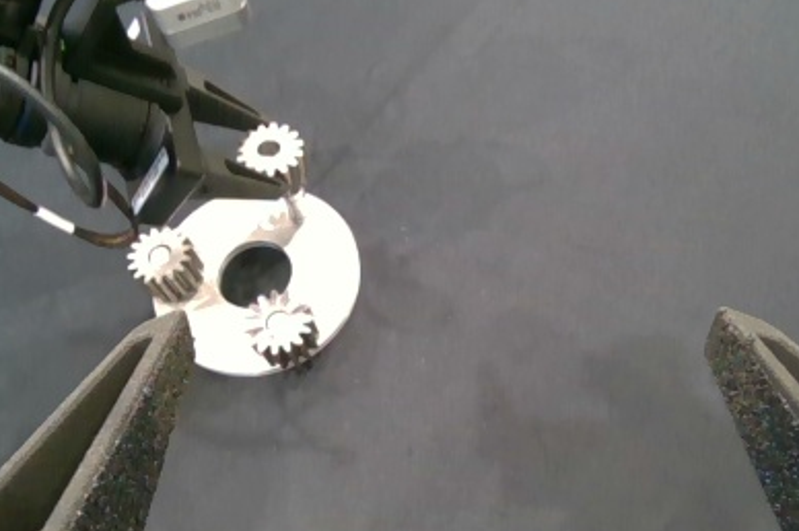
Is the gear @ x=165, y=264 narrow enough to fit between the fingers when they open to 1 inch?
=> No
camera frame: the location of the gear @ x=165, y=264 relative to the white disc @ x=229, y=227, as left/right, up/down, forward/back distances? Measure in inches. No need to be exact.
=> Left by 1 inch, down by 1 inch, back by 2 inches
